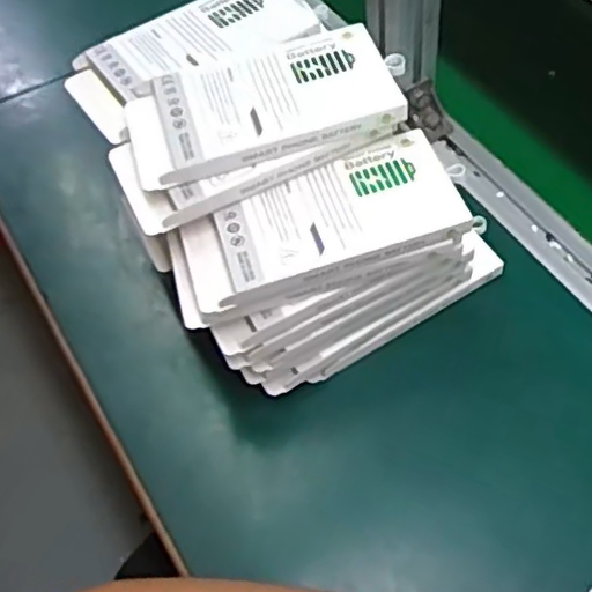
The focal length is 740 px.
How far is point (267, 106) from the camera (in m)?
0.425
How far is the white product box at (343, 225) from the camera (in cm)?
41.8
